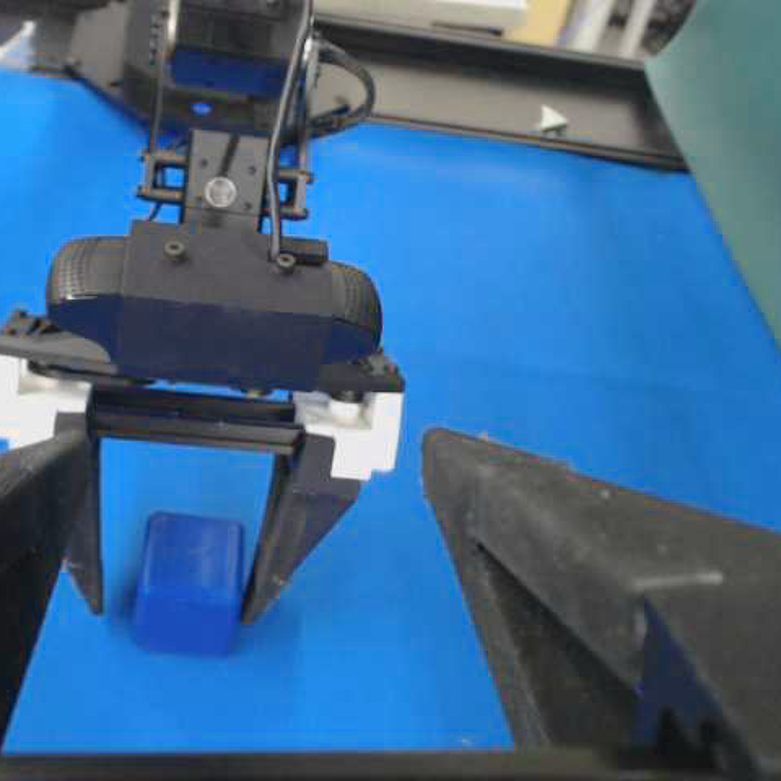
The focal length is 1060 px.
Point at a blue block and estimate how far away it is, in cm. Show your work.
Location: (191, 578)
Edge pixels: (183, 652), (196, 518)
Size in the image = √((196 − 183)² + (652 − 518)²) = 135 px
True size ≈ 5.4 cm
Distance = focal length × true size / size in the image = 1060 × 5.4 / 135 = 42.4 cm
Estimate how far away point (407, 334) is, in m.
0.596
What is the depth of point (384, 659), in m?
0.441
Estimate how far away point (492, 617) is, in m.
0.129
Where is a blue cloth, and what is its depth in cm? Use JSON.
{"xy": [570, 313], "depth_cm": 63.2}
